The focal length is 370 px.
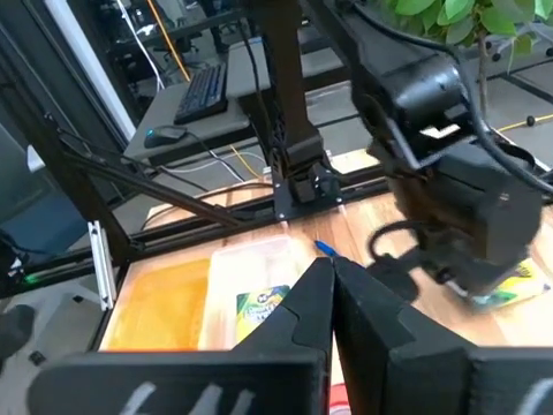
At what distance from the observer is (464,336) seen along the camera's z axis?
0.42m

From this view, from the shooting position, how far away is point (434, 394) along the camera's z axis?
0.04 m

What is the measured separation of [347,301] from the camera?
8.1 cm

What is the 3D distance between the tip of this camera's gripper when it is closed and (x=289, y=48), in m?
0.43

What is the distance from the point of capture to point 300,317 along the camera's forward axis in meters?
0.07

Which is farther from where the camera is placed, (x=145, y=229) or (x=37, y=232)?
(x=37, y=232)

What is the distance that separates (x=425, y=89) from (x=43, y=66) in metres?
3.32

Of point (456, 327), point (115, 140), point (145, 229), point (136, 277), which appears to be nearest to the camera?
point (456, 327)

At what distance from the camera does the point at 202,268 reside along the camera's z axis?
2.127 ft

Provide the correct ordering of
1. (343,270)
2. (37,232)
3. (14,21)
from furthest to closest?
(14,21) > (37,232) > (343,270)

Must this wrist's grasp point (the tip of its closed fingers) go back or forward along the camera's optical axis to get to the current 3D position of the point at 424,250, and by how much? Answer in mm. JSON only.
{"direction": "forward", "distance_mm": 275}

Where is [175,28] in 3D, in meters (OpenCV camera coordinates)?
(-0.904, -1.617, 3.427)

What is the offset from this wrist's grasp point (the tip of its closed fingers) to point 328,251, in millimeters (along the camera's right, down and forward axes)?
(67, 52, 489)

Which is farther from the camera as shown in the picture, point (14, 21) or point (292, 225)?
point (14, 21)

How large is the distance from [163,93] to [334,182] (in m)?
1.01

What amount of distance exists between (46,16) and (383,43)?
3.42m

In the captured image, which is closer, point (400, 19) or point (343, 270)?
point (343, 270)

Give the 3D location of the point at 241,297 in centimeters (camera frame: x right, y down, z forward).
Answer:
(-5.1, 13.5, 56.4)

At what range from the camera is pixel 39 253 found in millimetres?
812

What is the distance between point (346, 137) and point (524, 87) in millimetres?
1417

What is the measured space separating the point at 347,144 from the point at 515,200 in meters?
2.41

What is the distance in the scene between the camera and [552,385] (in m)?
0.03

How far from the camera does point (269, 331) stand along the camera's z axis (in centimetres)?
6.4

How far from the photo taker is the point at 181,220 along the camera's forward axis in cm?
77.3

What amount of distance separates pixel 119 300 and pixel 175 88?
1032 mm

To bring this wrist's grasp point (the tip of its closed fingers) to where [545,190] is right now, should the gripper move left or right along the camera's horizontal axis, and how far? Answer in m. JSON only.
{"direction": "right", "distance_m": 0.181}

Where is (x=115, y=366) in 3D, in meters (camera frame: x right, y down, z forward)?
(-0.015, 0.015, 0.036)
